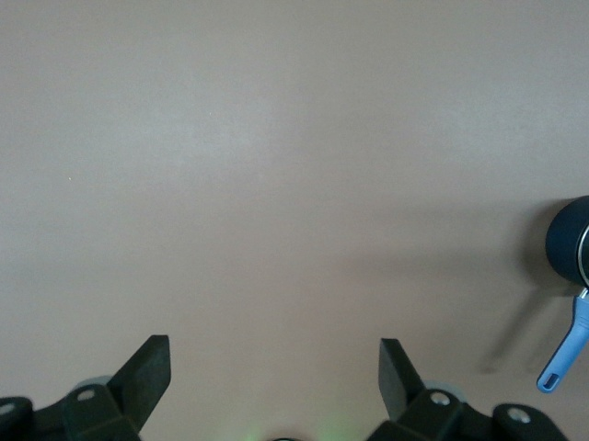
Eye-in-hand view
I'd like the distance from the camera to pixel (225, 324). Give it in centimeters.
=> 67.6
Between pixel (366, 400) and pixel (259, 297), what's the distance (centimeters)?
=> 28.9
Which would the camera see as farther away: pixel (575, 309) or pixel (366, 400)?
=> pixel (366, 400)
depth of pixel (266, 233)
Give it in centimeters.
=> 64.5
